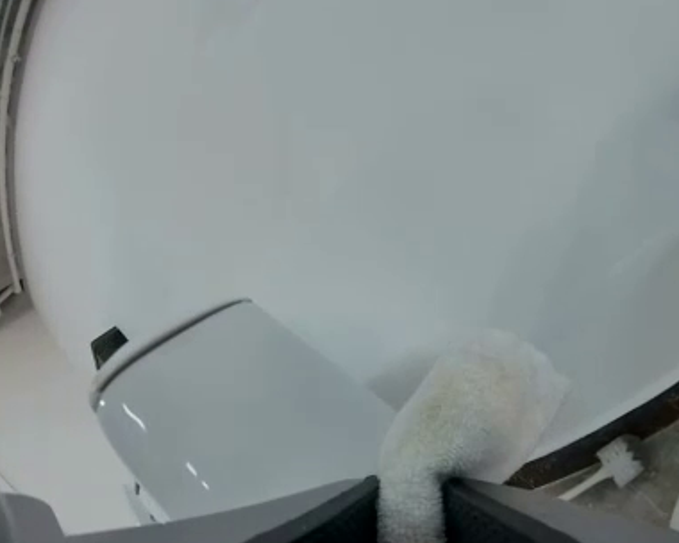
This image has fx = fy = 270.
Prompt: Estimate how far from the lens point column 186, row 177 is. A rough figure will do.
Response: Somewhere near 0.50 m.

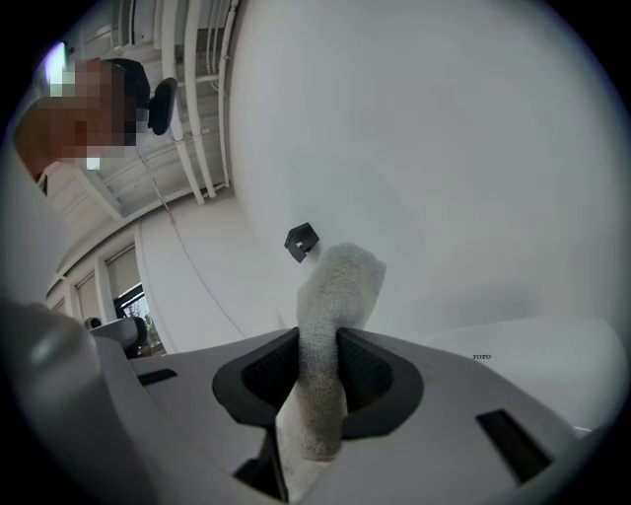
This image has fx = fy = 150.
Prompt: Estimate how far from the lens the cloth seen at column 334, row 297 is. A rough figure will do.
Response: Somewhere near 0.11 m.

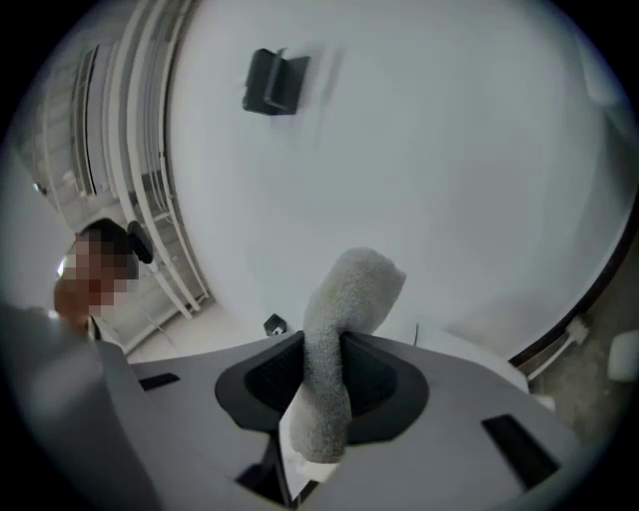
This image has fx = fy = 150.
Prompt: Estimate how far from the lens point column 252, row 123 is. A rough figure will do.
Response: Somewhere near 0.39 m.

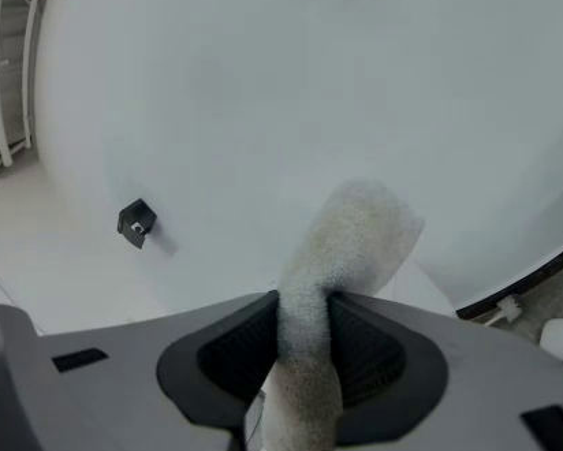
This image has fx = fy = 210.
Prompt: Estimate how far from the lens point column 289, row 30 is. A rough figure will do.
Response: Somewhere near 0.30 m.

